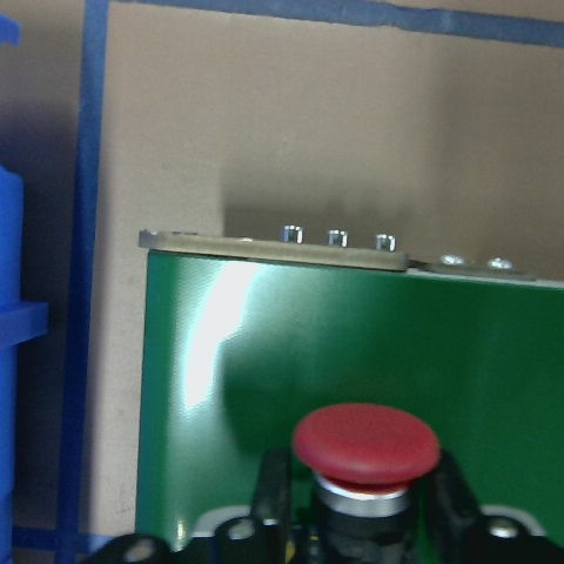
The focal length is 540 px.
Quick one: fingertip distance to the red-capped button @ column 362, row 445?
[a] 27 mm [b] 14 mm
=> a
